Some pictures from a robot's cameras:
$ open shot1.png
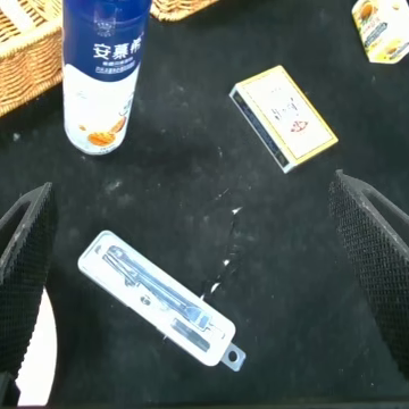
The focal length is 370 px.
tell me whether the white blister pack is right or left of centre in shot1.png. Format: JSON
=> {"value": "left"}
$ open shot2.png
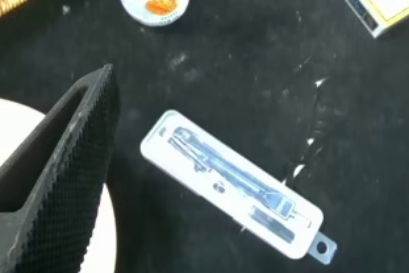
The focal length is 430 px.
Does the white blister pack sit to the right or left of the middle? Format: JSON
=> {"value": "right"}
